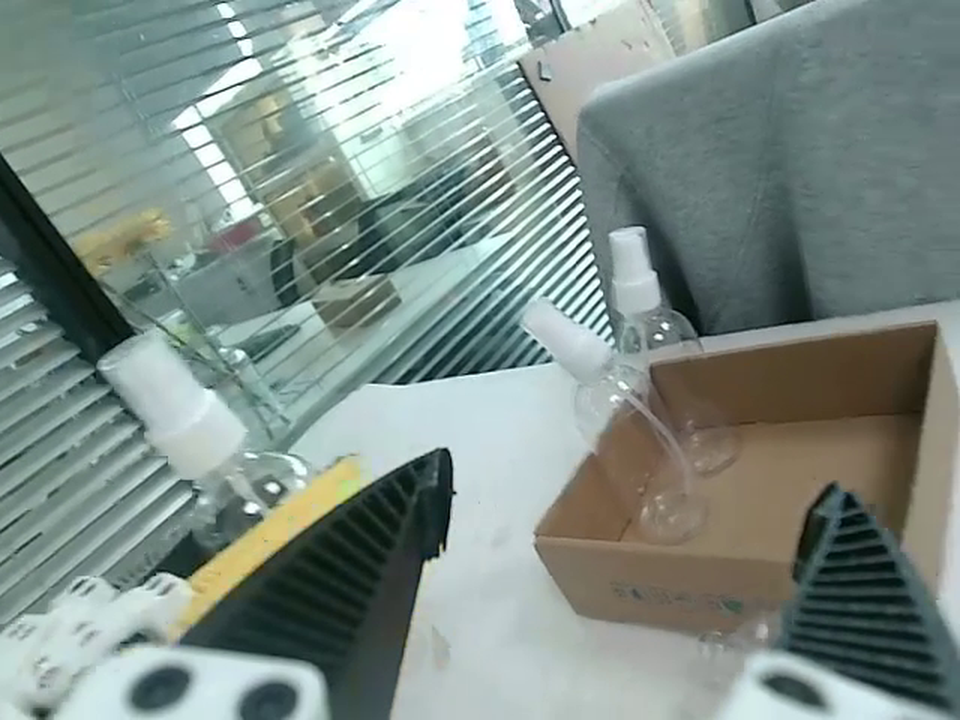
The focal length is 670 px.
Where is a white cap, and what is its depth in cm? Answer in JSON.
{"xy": [191, 426], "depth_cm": 18.9}
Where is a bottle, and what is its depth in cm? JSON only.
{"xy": [611, 396], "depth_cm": 31.9}
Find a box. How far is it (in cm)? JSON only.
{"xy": [855, 411], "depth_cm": 35.3}
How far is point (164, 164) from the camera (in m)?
0.747
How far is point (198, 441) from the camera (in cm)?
19.1
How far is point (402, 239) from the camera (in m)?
0.972
